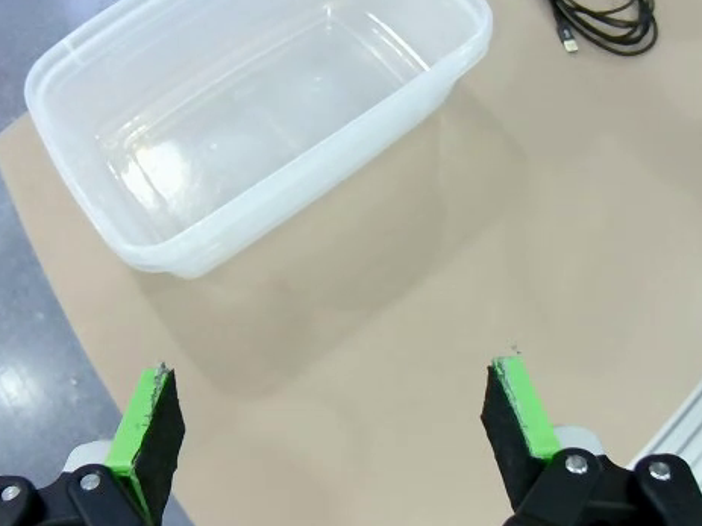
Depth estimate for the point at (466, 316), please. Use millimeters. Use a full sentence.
The point at (466, 316) appears at a camera distance of 434 millimeters.
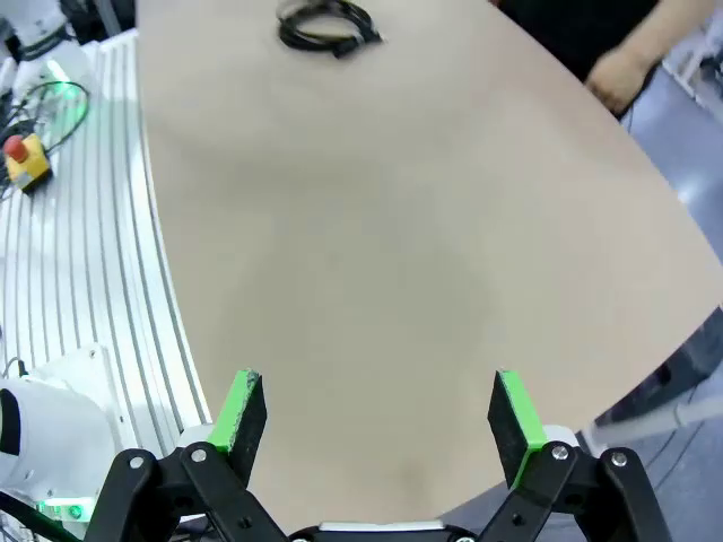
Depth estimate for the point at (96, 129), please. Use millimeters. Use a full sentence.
The point at (96, 129) appears at a camera distance of 621 millimeters.
